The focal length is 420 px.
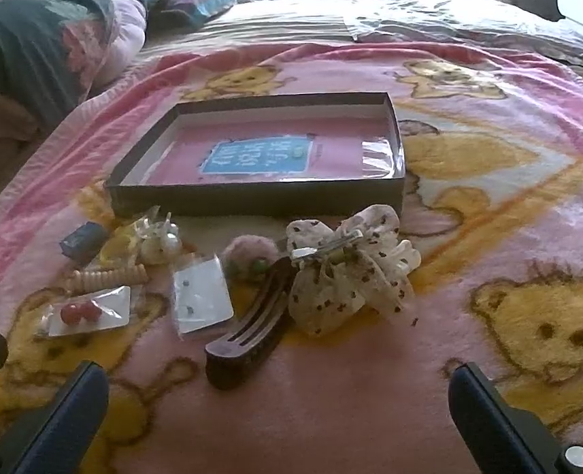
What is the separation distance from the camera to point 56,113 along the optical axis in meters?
0.608

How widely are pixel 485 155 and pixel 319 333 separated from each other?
0.316 meters

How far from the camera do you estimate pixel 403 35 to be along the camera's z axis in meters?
0.857

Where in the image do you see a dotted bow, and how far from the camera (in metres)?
(352, 274), 0.255 metres

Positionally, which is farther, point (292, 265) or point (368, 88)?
point (368, 88)

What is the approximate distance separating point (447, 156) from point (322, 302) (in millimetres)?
284

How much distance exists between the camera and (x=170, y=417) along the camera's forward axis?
0.232 metres

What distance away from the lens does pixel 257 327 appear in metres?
0.264

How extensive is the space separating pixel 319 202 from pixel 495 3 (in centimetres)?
167.8

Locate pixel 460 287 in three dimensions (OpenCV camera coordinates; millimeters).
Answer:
(127, 37, 293)

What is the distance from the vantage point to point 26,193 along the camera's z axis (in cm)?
50.8

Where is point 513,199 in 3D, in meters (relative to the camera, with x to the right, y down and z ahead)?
(0.222, -0.039, 0.373)

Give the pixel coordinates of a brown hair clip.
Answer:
(246, 342)

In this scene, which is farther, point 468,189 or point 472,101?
point 472,101

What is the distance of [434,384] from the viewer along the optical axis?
229 mm

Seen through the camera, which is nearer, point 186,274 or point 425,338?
point 425,338

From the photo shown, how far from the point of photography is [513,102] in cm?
55.9

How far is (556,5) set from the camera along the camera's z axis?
181.7 centimetres

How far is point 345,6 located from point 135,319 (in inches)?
56.62
